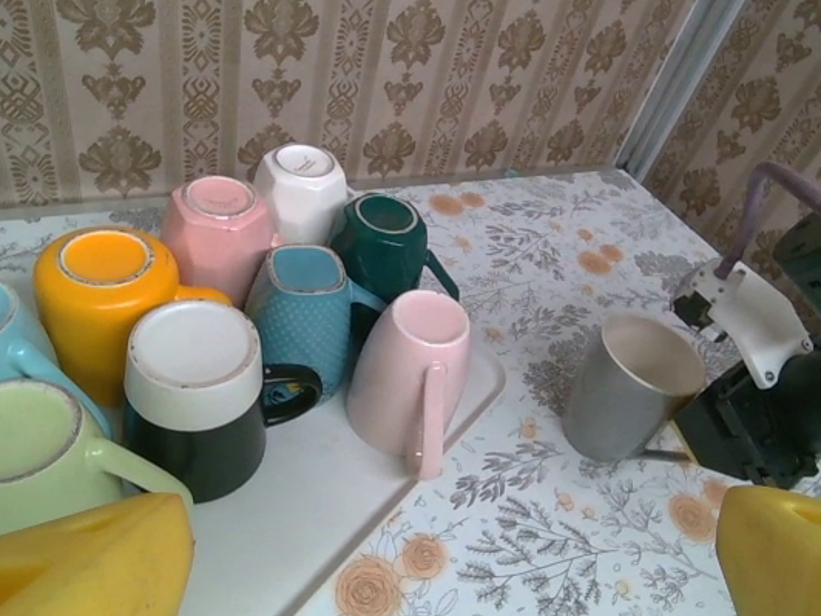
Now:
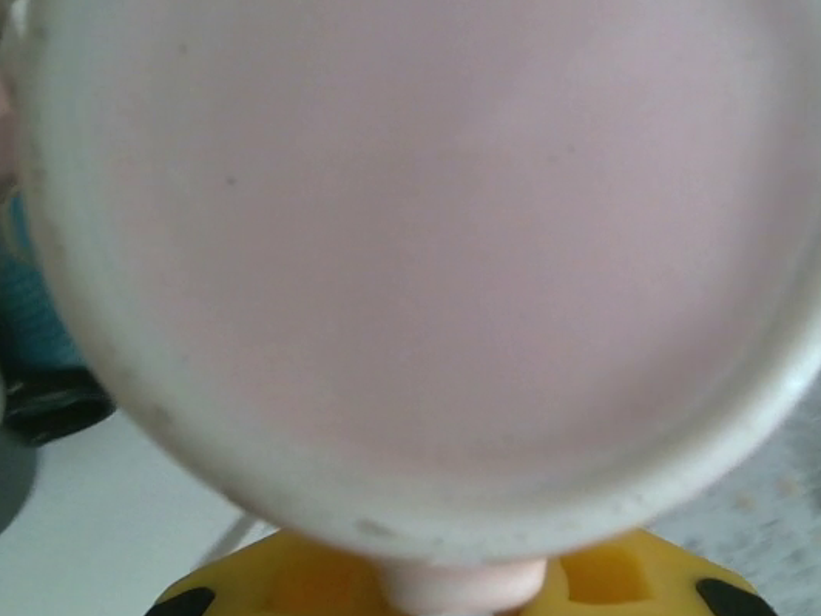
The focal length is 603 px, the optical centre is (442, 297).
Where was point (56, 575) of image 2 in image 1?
[279, 513]
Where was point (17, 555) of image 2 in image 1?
[255, 497]
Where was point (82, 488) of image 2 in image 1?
[293, 461]
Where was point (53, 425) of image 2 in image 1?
[279, 411]
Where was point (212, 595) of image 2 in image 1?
on the gripper
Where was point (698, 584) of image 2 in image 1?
on the gripper
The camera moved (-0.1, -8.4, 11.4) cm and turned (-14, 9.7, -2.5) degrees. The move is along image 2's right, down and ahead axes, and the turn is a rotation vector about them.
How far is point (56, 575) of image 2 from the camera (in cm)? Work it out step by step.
Match in image 1: (279, 513)
Lens distortion: small
Corrected for the turn = (279, 513) rotated by (14, -9.7, 2.5) degrees = (169, 356)
Shift in y = 356 - 575 = -219 px
Pixels from centre = 356 - 297 = 59 px
Depth = (focal length × move down - pixels from centre × move ahead) / shift = (603 × (-8.4) - 59 × 11.4) / (-219) = (-5065.2 - 672.6) / (-219) = -5737.8 / (-219) = 26.2 cm
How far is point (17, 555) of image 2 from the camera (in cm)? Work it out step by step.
Match in image 1: (255, 497)
Lens distortion: small
Corrected for the turn = (255, 497) rotated by (14, -9.7, 2.5) degrees = (142, 340)
Shift in y = 340 - 555 = -215 px
Pixels from centre = 340 - 297 = 43 px
Depth = (focal length × move down - pixels from centre × move ahead) / shift = (603 × (-8.4) - 43 × 11.4) / (-215) = (-5065.2 - 490.2) / (-215) = -5555.4 / (-215) = 25.8 cm
